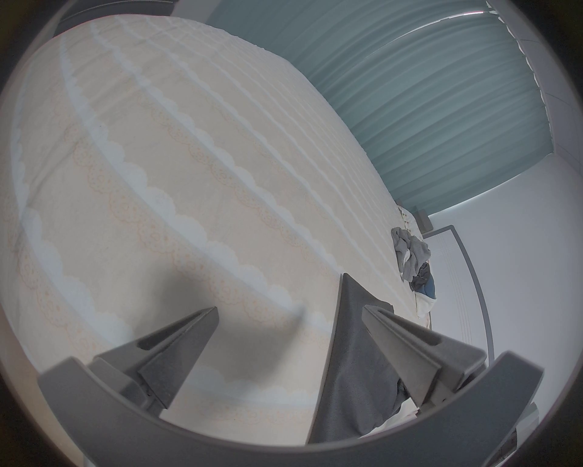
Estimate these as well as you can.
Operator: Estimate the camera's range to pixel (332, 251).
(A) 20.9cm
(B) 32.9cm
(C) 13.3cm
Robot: (A)
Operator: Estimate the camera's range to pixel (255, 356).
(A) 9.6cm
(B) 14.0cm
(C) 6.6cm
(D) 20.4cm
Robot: (A)
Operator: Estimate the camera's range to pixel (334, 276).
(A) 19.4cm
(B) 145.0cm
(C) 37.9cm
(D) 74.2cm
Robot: (A)
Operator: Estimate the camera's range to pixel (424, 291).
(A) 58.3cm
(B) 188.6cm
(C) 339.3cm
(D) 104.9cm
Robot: (A)
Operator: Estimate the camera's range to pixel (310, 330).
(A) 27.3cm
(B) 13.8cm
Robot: (B)
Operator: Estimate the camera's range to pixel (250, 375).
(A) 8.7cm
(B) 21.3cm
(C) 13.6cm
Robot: (A)
